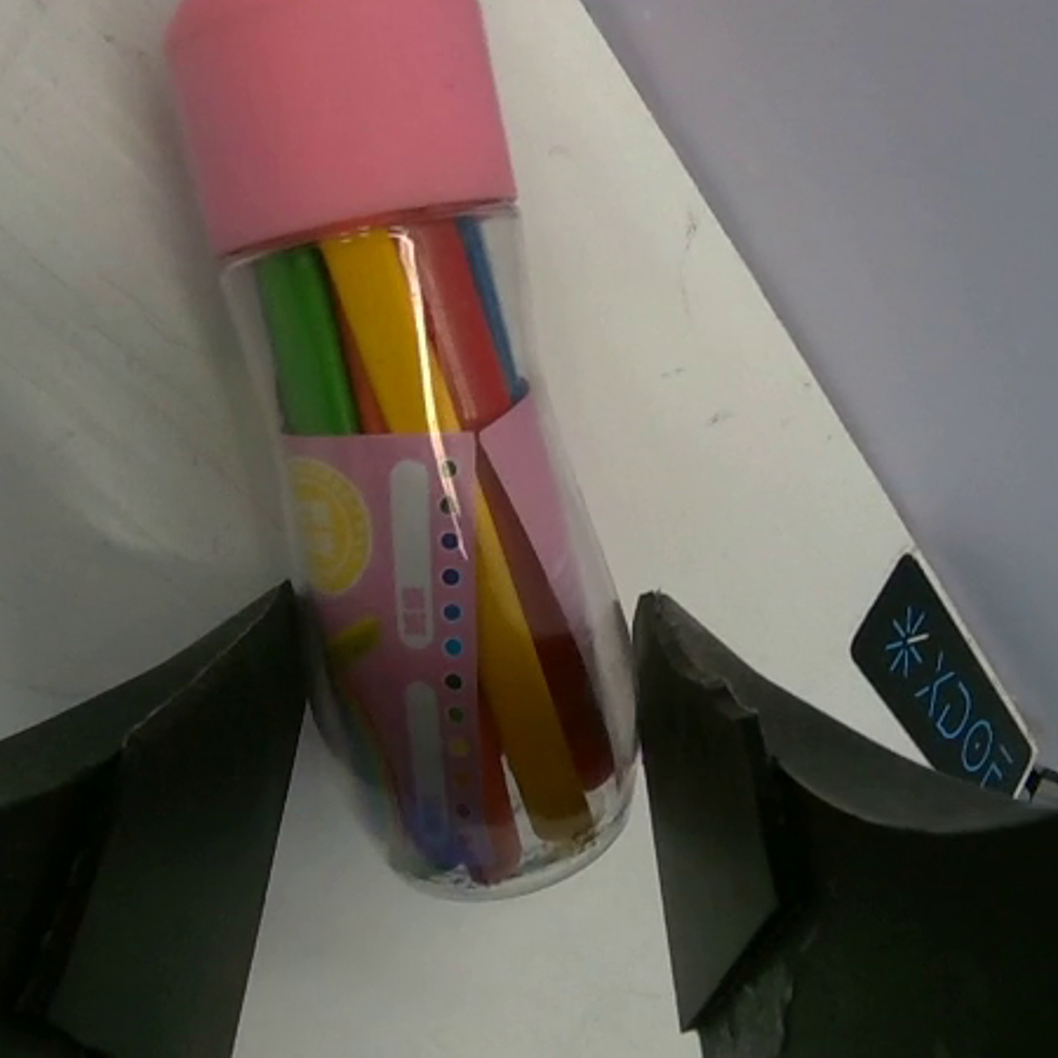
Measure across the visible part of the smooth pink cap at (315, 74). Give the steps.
Actual size ≈ 4.0 cm
Endpoints: (180, 101), (485, 42)
Size in the image = sqrt((485 - 180)^2 + (101 - 42)^2) = 311 px
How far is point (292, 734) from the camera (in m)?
0.132
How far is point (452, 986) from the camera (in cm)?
18.0
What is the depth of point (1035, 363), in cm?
18.0
